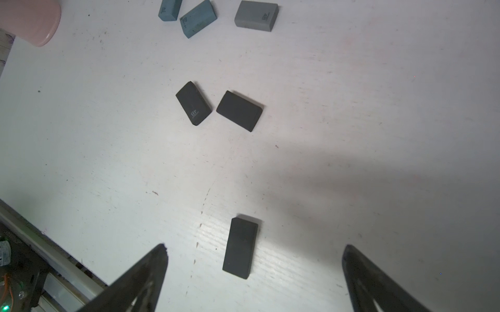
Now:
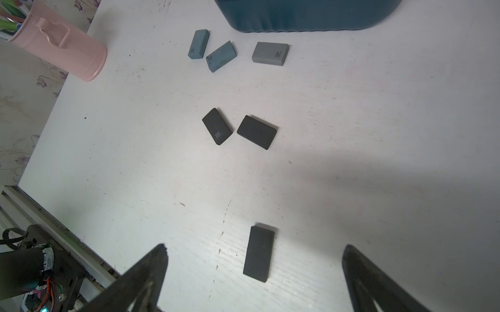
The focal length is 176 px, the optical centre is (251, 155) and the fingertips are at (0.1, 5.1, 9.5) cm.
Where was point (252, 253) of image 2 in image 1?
[233, 247]
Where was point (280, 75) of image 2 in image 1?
[267, 43]
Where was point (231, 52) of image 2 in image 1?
[210, 12]
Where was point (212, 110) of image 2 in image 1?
[188, 84]
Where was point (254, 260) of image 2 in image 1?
[235, 255]
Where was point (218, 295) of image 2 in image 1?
[196, 291]
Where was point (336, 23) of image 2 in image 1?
out of view
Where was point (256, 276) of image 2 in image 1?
[237, 273]
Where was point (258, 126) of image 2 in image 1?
[241, 104]
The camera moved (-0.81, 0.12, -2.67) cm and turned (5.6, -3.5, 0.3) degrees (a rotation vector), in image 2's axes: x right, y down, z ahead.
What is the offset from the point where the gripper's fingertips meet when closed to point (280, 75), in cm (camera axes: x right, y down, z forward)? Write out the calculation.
In image 1: (267, 43)
Lens distortion: small
With the camera's turn undone = (267, 43) rotated by (-5.6, 3.5, -0.3) degrees = (276, 65)
Shift in y = 65 - 75 = -10 px
Pixels from centre = 65 - 155 = -90 px
Depth = (focal length × move down - pixels from centre × move ahead) / shift = (176 × 0.12 - (-90) × (-2.67)) / (-10) = (21.12 - 240.3) / (-10) = -219.18 / (-10) = 21.9 cm
Right of the camera ≈ 3.6 cm
Down from the camera ≈ -9.3 cm
From the fingertips = (right, down, depth) - fingertips = (3.6, -9.3, 21.9) - (0.1, 5.1, 9.5) = (3.5, -14.4, 12.4) cm
Would the fingertips close on that exact spot? no
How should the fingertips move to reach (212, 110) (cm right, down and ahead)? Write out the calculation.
In image 1: (188, 84)
Lens distortion: small
With the camera's turn undone = (188, 84) rotated by (-5.6, 3.5, -0.3) degrees = (201, 105)
Shift in x = 201 - 212 = -11 px
Pixels from centre = 201 - 251 = -50 px
Depth = (focal length × move right - pixels from centre × move ahead) / shift = (176 × (-0.81) - (-50) × (-2.67)) / (-11) = (-142.56 - 133.5) / (-11) = -276.06 / (-11) = 25.1 cm
Right of the camera ≈ -5.6 cm
Down from the camera ≈ -6.0 cm
From the fingertips = (right, down, depth) - fingertips = (-5.6, -6.0, 25.1) - (0.1, 5.1, 9.5) = (-5.7, -11.1, 15.6) cm
Would the fingertips close on that exact spot? no
